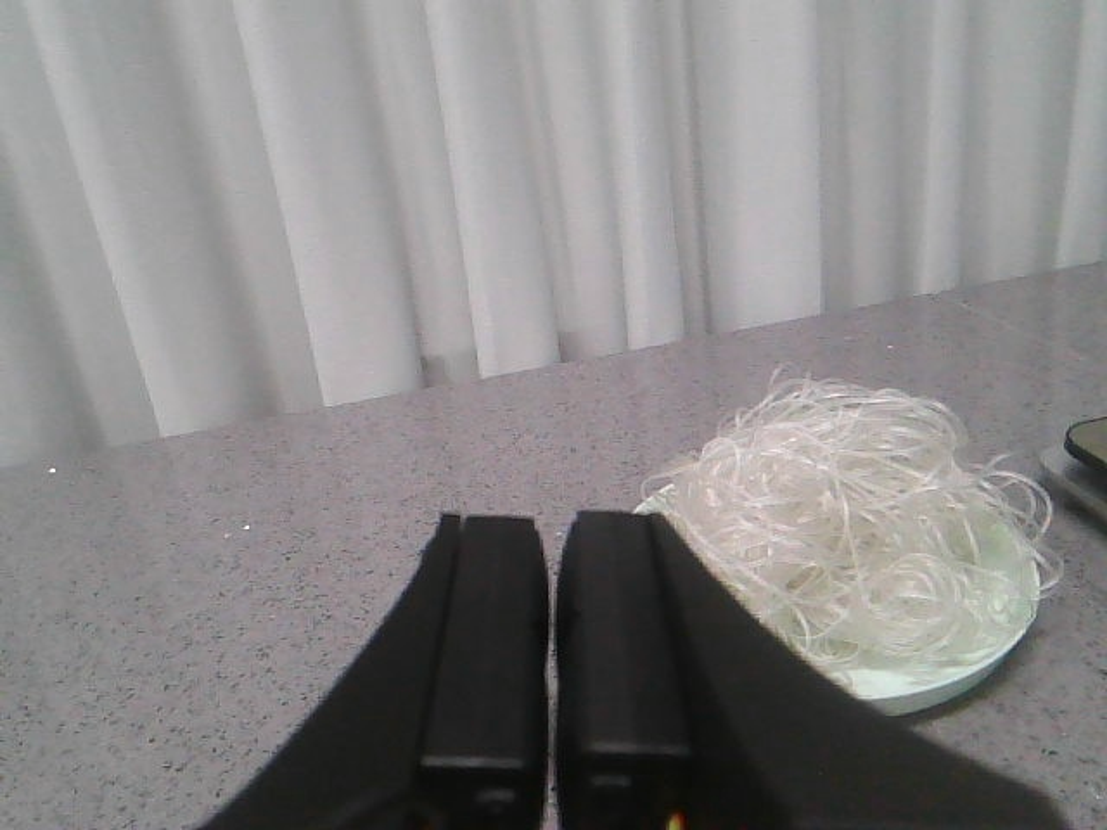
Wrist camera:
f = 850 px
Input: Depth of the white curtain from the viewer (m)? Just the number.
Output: 0.663
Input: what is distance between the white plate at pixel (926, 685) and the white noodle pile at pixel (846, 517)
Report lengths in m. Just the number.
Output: 0.066
